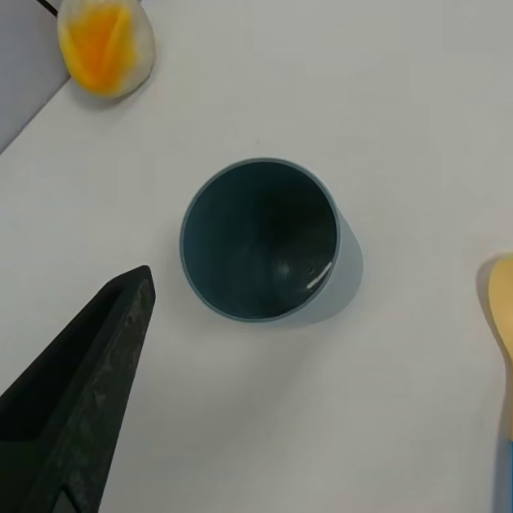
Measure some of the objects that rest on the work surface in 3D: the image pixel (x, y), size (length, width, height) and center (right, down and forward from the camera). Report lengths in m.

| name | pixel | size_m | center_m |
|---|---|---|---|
| dark green cup | [262, 239] | [0.068, 0.063, 0.103] | [0.015, -0.001, 0.280] |

